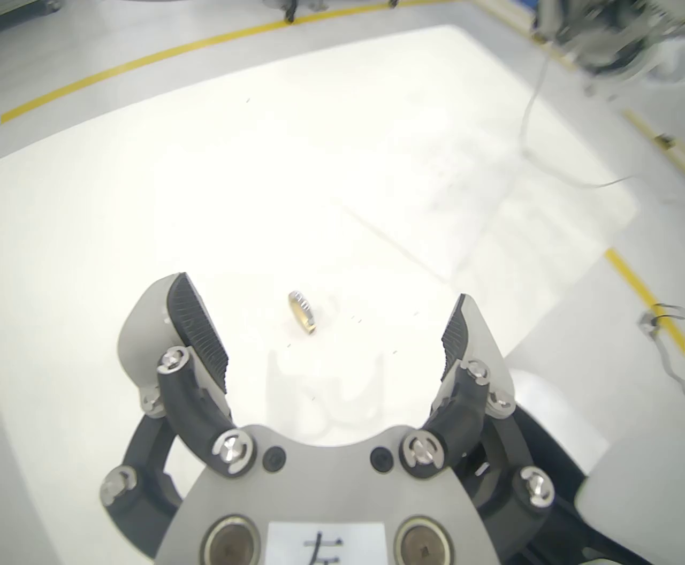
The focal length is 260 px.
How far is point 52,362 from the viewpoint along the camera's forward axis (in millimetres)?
243

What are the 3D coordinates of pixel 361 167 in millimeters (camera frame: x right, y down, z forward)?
(43, -172, 376)

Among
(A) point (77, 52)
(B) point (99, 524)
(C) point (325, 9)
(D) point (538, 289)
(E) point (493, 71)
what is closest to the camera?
(B) point (99, 524)

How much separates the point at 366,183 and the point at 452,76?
34.8 cm

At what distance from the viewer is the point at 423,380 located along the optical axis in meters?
0.294

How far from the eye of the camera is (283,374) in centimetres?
27.4

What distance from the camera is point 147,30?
150.2 centimetres

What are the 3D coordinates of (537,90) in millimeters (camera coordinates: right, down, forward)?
(1546, -1454, 1776)

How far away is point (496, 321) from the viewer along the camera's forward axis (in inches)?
12.99

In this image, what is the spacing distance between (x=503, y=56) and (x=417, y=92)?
2339 mm

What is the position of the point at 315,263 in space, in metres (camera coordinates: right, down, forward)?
(-0.021, -0.025, 0.318)

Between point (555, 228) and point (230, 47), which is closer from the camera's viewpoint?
point (555, 228)

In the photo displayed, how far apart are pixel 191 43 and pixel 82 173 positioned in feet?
6.205

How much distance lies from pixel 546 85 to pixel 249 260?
2769 millimetres

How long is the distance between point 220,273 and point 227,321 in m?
0.057

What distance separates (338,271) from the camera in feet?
1.047

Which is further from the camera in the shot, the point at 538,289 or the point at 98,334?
the point at 538,289

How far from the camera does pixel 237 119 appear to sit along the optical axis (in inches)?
14.69

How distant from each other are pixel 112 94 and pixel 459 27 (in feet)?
8.332

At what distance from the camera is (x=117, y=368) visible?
0.251m

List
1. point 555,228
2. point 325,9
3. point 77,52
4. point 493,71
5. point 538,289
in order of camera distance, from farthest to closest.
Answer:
1. point 325,9
2. point 77,52
3. point 493,71
4. point 555,228
5. point 538,289

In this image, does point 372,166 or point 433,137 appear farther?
point 433,137

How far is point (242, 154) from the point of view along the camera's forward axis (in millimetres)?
354
